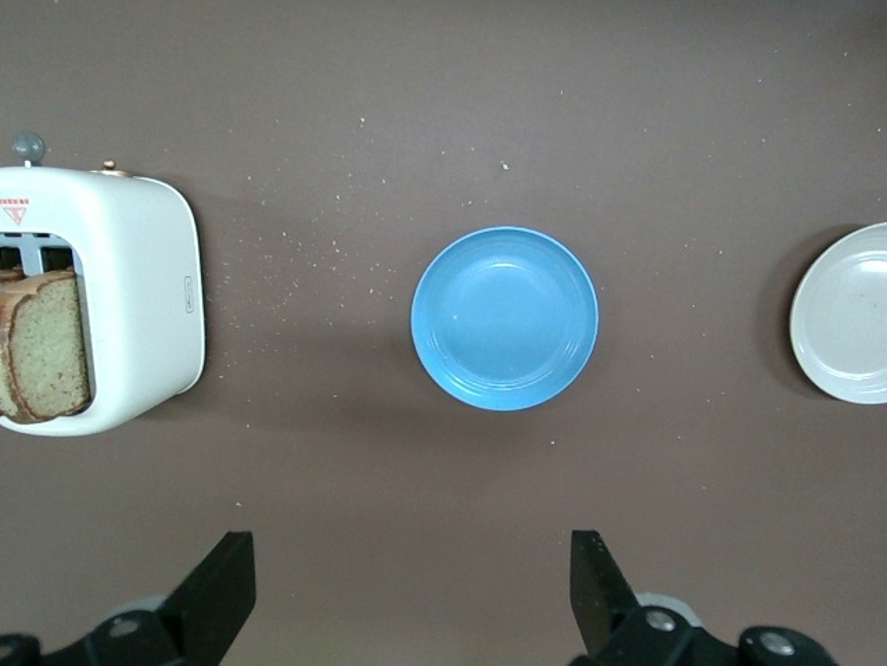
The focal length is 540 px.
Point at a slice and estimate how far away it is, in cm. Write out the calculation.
Location: (45, 380)
Edge pixels: (45, 274), (45, 421)
Apparent size = 421 - 274 = 147 px
Physical size ≈ 11.0 cm
Distance from the camera = focal length · physical size / apparent size = 540 · 11.0 / 147 = 40.4 cm
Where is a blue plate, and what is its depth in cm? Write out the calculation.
Location: (506, 301)
Edge pixels: (412, 319), (598, 319)
Apparent size = 598 - 412 = 186 px
Physical size ≈ 19.7 cm
Distance from the camera = focal length · physical size / apparent size = 540 · 19.7 / 186 = 57.2 cm
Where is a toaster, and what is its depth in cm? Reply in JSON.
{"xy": [118, 225], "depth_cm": 43.5}
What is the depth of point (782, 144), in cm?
55.3
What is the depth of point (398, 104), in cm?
54.9
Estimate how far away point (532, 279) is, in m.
0.576
